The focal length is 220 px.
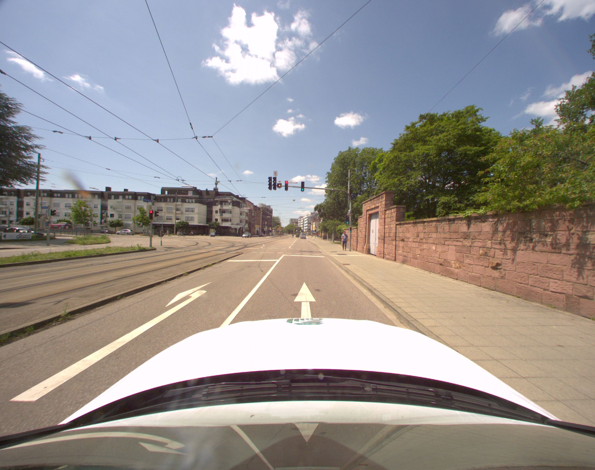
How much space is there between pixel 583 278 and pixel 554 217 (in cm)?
114

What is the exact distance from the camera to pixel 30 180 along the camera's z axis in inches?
1040

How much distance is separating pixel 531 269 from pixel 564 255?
68 centimetres

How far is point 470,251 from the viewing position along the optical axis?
6263 mm

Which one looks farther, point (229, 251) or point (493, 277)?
point (229, 251)

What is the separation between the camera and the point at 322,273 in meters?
8.35

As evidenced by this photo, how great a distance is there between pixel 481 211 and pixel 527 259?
1.60 m

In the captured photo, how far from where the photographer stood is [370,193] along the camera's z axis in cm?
2854

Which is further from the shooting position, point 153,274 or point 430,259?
point 430,259

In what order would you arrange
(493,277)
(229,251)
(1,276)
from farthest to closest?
(229,251) → (1,276) → (493,277)

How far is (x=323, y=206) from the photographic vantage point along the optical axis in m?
30.8

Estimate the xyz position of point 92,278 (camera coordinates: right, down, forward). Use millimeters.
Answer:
(-6330, 1350, 6737)

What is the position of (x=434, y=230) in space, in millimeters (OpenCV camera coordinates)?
(4785, -98, 8017)

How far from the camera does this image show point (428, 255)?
27.5 ft

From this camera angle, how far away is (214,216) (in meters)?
75.7

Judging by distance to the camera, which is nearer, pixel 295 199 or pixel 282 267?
pixel 282 267

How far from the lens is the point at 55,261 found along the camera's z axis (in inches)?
388

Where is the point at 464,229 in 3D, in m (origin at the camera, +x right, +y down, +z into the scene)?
(4.77, -0.13, 6.53)

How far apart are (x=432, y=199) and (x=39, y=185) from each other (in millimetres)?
49526

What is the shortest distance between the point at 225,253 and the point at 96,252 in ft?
22.3

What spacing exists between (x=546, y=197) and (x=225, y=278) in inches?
309

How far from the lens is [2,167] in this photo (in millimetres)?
22549

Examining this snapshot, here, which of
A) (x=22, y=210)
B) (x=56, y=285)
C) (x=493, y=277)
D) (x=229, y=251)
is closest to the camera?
(x=493, y=277)
